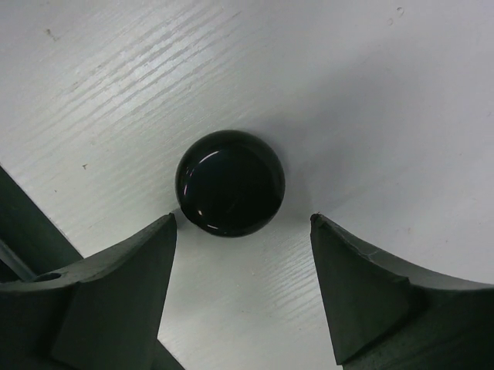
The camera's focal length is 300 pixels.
1. Say how far the tool tip is from the black disc at column 230, row 176.
3.1 centimeters
